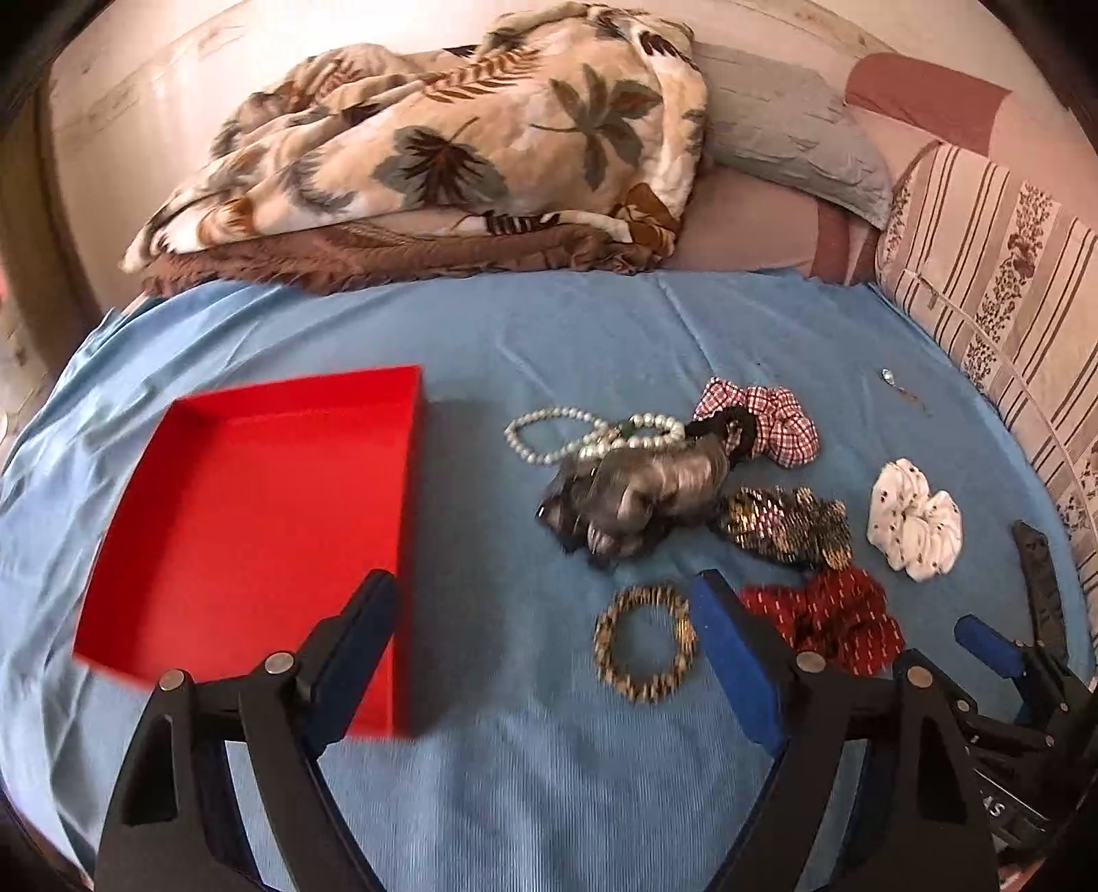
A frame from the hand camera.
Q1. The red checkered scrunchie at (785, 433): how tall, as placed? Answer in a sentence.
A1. In this pose, the height of the red checkered scrunchie at (785, 433) is 1.1 inches.

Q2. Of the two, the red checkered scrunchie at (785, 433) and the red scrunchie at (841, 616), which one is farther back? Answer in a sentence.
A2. Of the two, the red checkered scrunchie at (785, 433) and the red scrunchie at (841, 616), the farther is the red checkered scrunchie.

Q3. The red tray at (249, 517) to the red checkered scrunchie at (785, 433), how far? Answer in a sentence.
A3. Going straight from the red tray at (249, 517) to the red checkered scrunchie at (785, 433) covers 14.4 inches.

